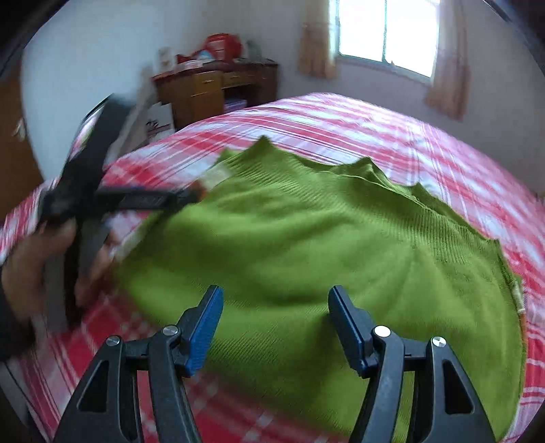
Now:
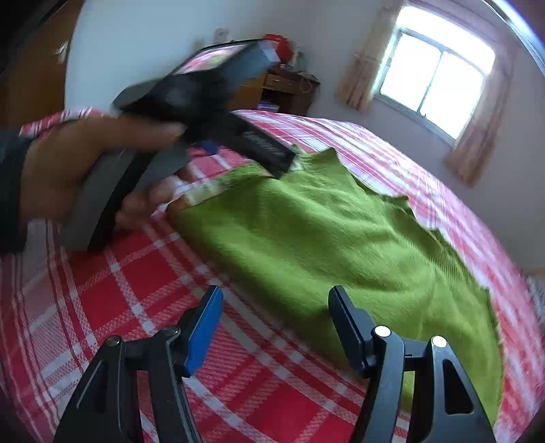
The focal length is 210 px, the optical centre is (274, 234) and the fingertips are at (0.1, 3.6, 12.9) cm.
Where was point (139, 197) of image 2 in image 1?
[83, 279]
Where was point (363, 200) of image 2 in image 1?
[308, 183]
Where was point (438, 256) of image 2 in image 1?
[420, 220]
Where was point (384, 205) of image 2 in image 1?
[337, 179]
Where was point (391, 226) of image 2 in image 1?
[344, 204]
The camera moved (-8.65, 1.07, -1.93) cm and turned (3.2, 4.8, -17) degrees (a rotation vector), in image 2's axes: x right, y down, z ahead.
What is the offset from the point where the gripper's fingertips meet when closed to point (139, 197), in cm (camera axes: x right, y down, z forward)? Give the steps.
Same point in image 1: (83, 279)
Lens distortion: too large to triangulate
Estimated depth ~ 11.5 cm
Right of the camera ~ -8.8 cm
Down from the camera ~ -2.5 cm
Offset = (right, down, depth) - fingertips = (-8.8, -2.5, 11.5) - (0.1, 3.6, 12.9) = (-8.9, -6.1, -1.4) cm
Between the fingers? no
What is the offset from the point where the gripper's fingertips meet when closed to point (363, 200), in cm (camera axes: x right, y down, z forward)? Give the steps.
Same point in image 1: (308, 183)
Lens distortion: too large to triangulate
Estimated depth ~ 25.9 cm
Right of the camera ~ 11.9 cm
Down from the camera ~ -4.6 cm
Offset = (right, down, depth) - fingertips = (11.9, -4.6, 25.9) - (0.1, 3.6, 12.9) = (11.8, -8.2, 13.0) cm
Between the fingers? no
